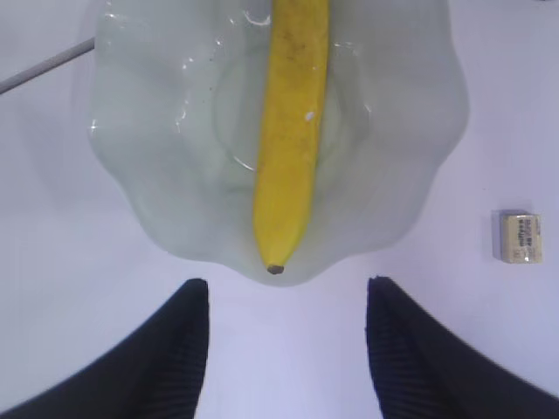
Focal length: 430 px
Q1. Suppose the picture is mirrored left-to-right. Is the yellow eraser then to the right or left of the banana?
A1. left

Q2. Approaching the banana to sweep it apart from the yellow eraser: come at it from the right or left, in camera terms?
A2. right

